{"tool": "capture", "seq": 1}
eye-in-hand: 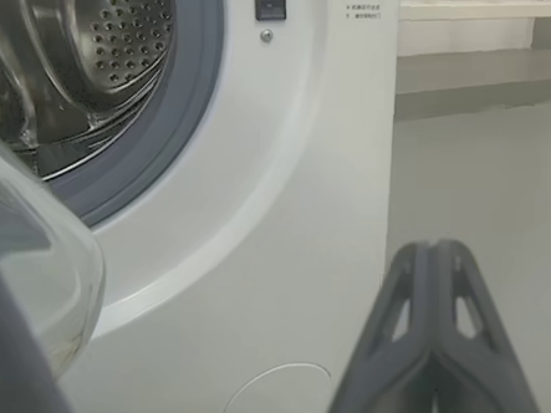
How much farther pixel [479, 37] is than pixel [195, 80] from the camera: 105.2 cm.
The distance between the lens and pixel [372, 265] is 55.8 cm.
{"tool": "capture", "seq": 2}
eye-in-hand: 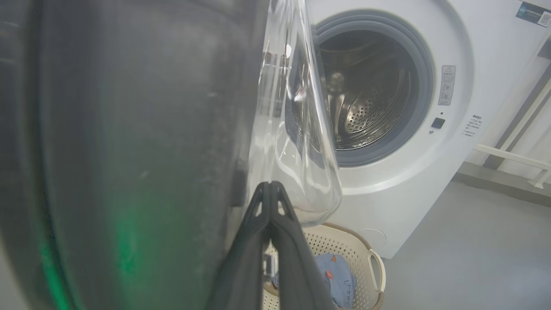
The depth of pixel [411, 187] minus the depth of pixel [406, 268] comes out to -12.6 cm.
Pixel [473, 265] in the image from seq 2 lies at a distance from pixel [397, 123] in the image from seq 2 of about 64.0 cm.
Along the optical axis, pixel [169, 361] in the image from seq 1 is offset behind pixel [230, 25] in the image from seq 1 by 10.5 cm.
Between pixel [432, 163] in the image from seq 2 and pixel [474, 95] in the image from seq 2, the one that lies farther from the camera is pixel [432, 163] in the image from seq 2.
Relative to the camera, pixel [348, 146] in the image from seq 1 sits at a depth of 48.7 cm.
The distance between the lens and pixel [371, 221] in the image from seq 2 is 58.1 cm.
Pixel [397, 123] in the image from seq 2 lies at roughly 47.8 cm from the camera.
